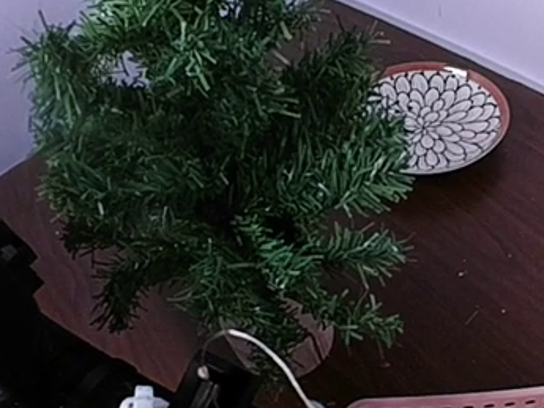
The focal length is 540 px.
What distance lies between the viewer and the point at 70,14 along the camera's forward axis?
0.77 meters

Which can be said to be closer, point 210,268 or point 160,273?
point 210,268

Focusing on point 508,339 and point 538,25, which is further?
point 538,25

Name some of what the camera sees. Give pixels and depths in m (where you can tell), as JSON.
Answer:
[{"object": "thin white wire", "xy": [286, 370]}, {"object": "patterned plate", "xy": [442, 115], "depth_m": 0.631}]

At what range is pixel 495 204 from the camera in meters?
0.53

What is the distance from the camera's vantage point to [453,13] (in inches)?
28.88

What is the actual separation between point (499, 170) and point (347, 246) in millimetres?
347

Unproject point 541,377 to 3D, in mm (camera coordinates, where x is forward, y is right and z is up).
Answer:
(399, 225, -152)

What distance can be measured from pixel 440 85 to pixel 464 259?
0.862 ft

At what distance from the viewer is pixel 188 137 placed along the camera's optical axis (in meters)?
0.28

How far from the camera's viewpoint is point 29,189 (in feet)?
2.42

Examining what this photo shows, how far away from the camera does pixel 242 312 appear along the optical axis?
0.939ft

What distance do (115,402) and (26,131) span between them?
0.76 m

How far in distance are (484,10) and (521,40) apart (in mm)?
69

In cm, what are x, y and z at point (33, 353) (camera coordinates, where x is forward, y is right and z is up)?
(18.8, -9.2, -5.8)

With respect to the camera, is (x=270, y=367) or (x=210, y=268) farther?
(x=210, y=268)

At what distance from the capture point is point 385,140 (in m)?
0.30

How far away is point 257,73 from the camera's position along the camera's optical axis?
0.770 feet
